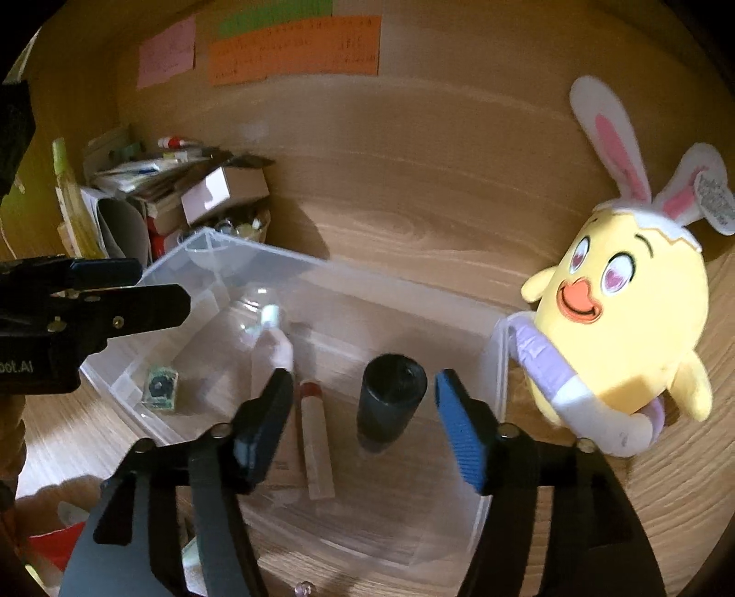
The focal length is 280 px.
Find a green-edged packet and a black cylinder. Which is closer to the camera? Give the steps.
Green-edged packet: pixel (159, 388), depth ≈ 16.7 cm
Black cylinder: pixel (390, 404), depth ≈ 10.0 cm
Depths: 10.0 < 16.7
Answer: black cylinder
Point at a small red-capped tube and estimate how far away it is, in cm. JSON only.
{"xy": [315, 441], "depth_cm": 16.2}
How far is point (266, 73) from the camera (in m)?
0.208
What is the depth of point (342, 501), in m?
0.144
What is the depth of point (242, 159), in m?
0.245
